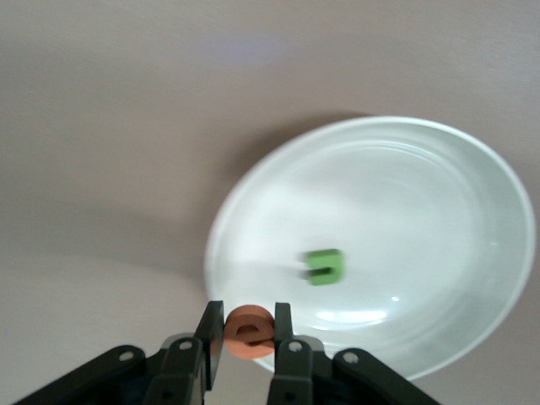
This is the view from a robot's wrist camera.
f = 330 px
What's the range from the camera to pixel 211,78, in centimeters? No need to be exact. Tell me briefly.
Pixel 211,78 lies at roughly 18 centimeters from the camera.
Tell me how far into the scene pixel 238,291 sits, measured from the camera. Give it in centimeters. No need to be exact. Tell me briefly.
Pixel 238,291 sits 22 centimeters from the camera.
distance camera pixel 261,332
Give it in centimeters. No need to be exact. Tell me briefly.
Pixel 261,332 has a depth from the camera of 15 centimeters.
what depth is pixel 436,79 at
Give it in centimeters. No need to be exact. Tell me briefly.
In camera coordinates, pixel 436,79 has a depth of 18 centimeters.
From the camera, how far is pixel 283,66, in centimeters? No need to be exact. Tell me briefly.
Pixel 283,66 has a depth from the camera of 18 centimeters.
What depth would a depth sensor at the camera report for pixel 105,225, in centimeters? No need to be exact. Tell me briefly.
The range from the camera to pixel 105,225 is 21 centimeters.
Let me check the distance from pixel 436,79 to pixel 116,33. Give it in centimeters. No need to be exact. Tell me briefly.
From pixel 436,79 to pixel 116,33 it is 17 centimeters.
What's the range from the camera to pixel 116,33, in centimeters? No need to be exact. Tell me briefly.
Judging by eye, pixel 116,33 is 17 centimeters from the camera.
